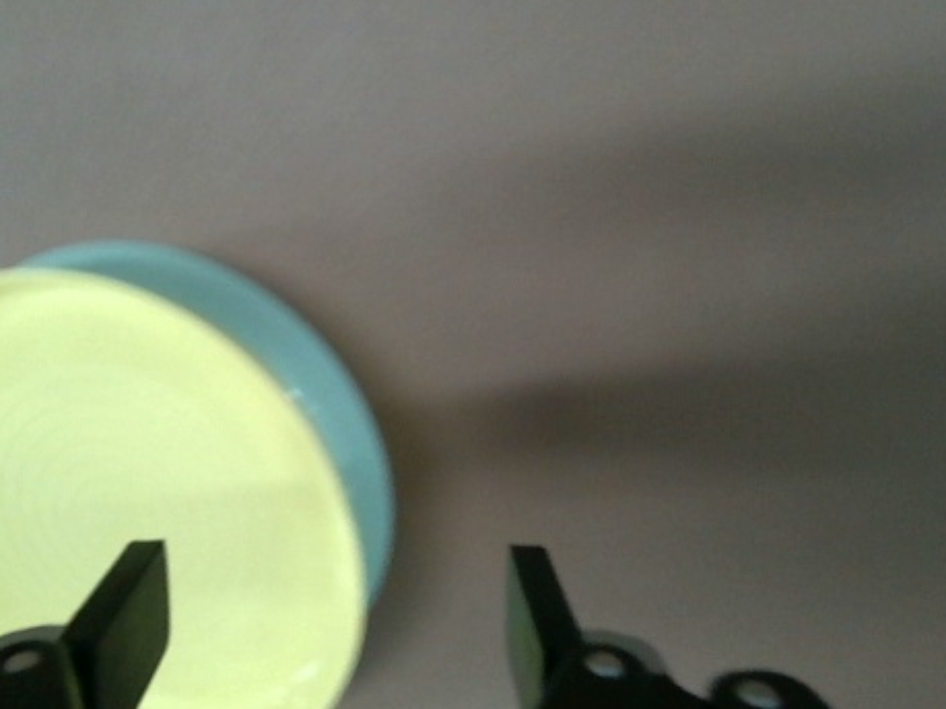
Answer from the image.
Operator: Robot, how far are your fingertips from the yellow plate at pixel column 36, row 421 in mm? Just the number.
Robot: 162
